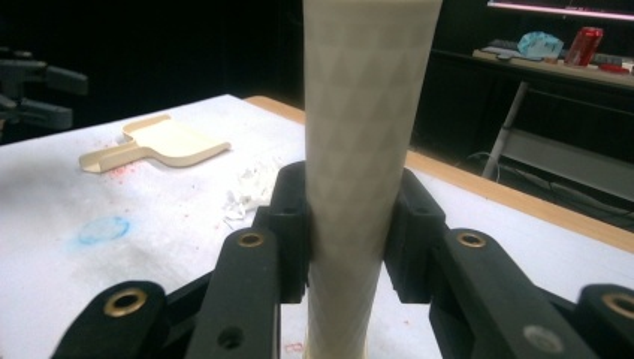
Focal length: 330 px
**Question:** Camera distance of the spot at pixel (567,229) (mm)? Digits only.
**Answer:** 443

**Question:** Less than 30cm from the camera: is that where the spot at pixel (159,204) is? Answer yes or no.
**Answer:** No.

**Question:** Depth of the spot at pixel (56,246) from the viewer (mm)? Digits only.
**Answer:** 328

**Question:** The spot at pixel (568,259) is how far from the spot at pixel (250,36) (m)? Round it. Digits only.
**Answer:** 1.45

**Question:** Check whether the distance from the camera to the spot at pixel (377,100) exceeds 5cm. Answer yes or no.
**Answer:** Yes.

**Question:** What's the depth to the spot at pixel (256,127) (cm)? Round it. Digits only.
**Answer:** 62

